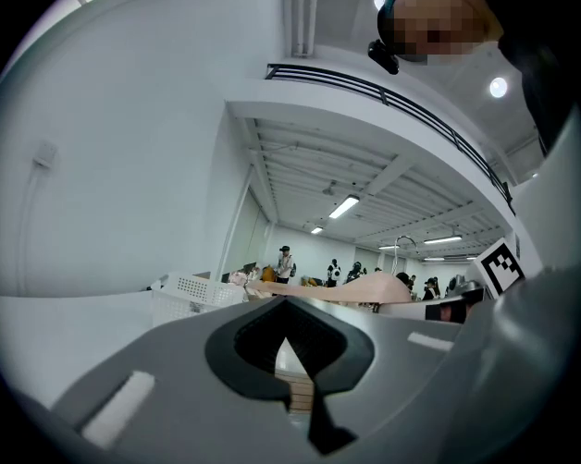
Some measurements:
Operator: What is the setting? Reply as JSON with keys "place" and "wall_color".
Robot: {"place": "large indoor room", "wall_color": "white"}
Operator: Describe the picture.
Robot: A fisheye view from a gripper shows its dark jaws in front of a white basket and a long tan object, with people in the background of a bright room with an upper railing.
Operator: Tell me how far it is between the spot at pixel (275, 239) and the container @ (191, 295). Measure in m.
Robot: Roughly 5.14 m in a straight line.
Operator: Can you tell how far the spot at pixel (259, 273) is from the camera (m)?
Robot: 5.46 m.
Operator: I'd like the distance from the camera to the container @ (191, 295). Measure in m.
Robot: Close to 0.56 m.
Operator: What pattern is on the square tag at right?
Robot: Black and white blocky squares
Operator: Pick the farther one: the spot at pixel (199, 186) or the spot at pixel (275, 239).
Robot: The spot at pixel (275, 239).
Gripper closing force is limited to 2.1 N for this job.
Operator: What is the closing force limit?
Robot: 2.1 N
